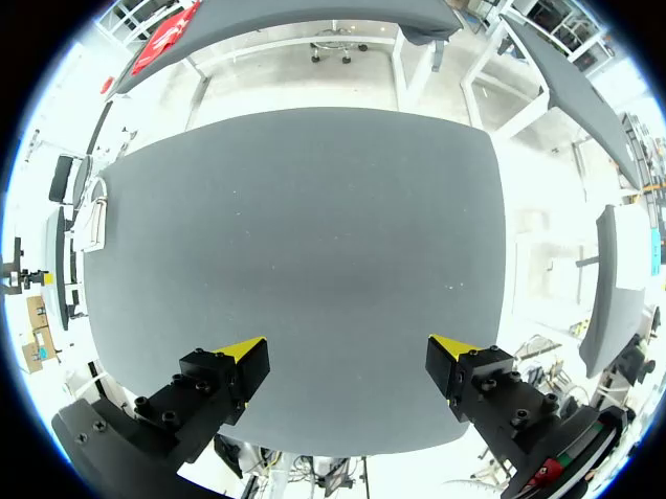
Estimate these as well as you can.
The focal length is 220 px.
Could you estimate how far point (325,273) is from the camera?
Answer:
0.332 m
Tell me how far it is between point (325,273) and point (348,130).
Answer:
0.242 m
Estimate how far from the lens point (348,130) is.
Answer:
0.339 m
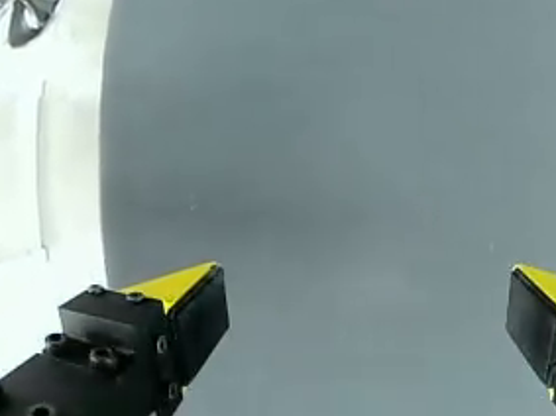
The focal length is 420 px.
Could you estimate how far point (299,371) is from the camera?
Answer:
0.285 m
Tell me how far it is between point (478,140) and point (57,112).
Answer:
1.244 m
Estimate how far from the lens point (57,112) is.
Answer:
1.148 m
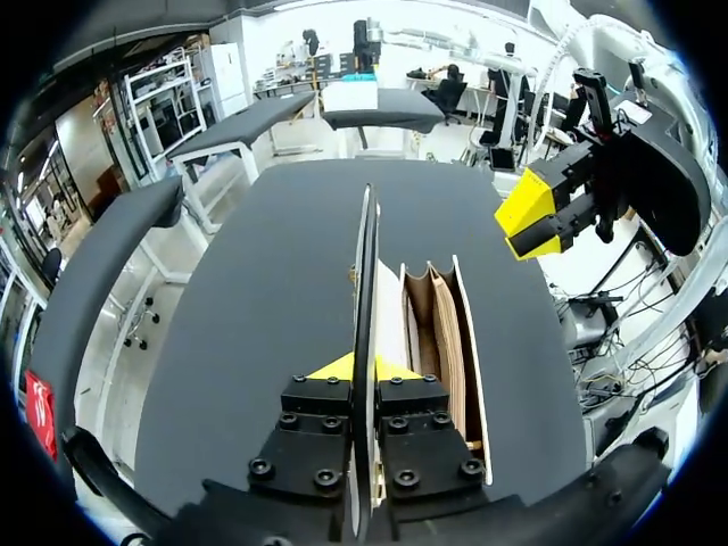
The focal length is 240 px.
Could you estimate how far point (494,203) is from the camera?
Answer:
0.529 m
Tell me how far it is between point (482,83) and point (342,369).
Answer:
5.365 m
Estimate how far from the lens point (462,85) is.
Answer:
2.718 m
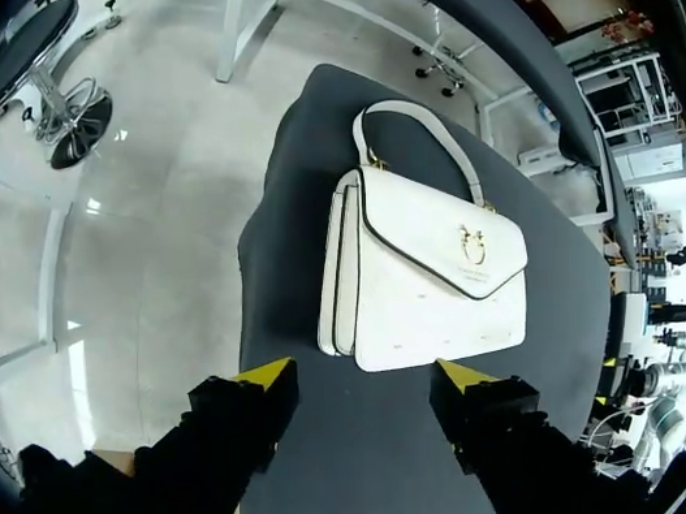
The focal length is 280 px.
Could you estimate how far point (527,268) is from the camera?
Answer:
0.347 m
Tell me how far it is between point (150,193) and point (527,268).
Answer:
1.073 m
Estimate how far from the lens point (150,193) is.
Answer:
0.775 m
